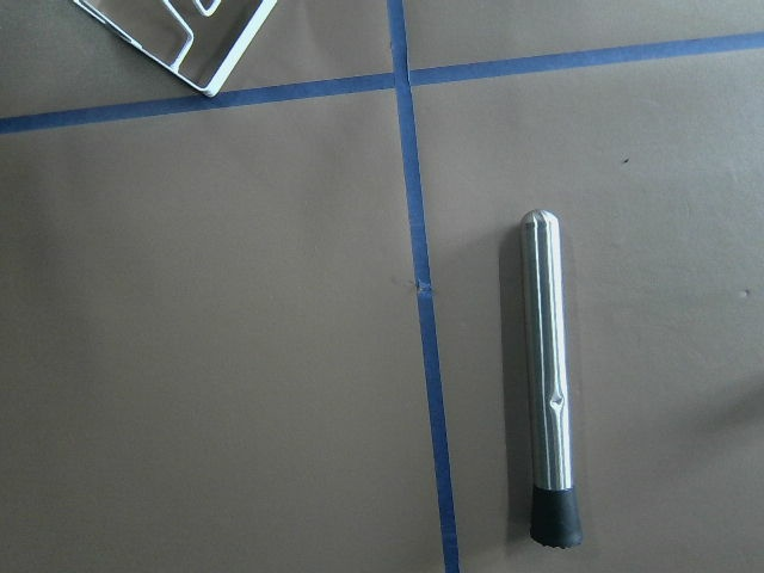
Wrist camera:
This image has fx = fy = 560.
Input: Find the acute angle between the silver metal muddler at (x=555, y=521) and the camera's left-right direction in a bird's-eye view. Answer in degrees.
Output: roughly 88 deg
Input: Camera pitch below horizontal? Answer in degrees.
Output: roughly 87 deg
